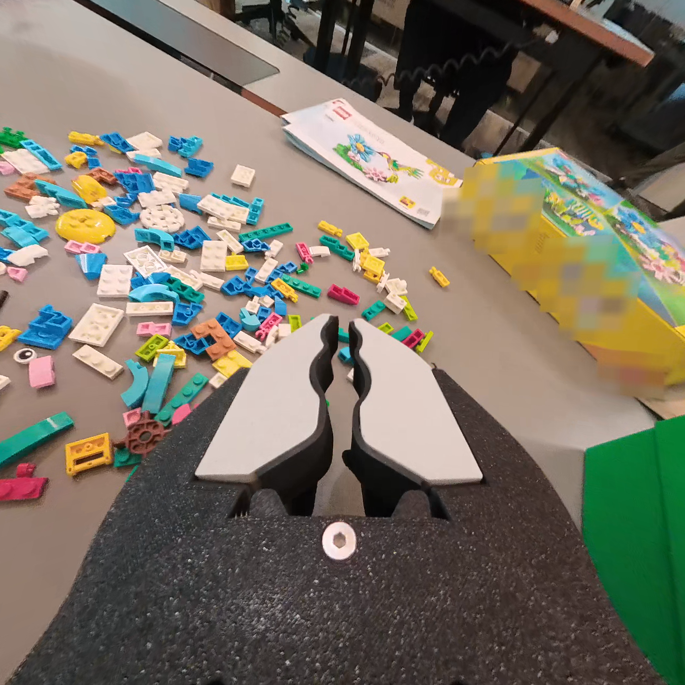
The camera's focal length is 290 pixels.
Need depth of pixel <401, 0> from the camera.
266.2 cm
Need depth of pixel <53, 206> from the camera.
19.1 cm
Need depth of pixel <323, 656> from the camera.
3.8 cm
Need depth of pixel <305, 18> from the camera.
268.9 cm
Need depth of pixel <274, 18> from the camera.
205.0 cm
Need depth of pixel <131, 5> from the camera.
37.3 cm
